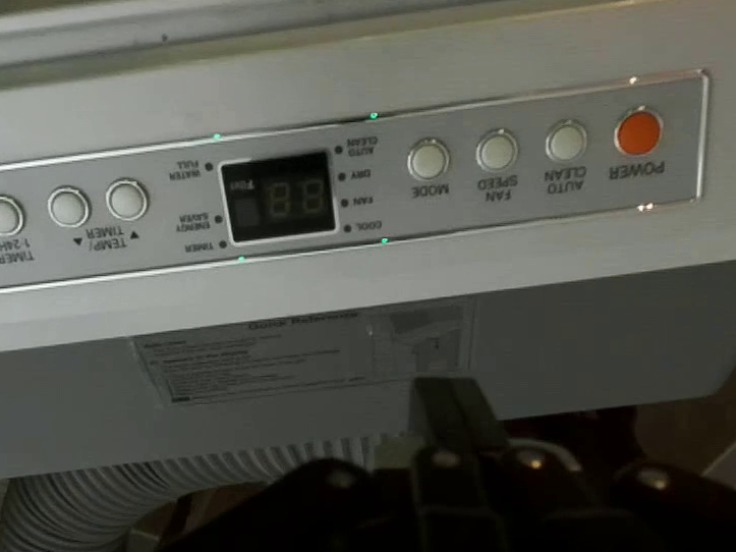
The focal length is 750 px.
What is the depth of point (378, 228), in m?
0.289
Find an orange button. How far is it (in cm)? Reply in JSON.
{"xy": [641, 126], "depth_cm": 27.4}
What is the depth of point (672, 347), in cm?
36.4
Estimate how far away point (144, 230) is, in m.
0.288
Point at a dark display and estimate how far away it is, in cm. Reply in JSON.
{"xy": [275, 187], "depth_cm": 28.2}
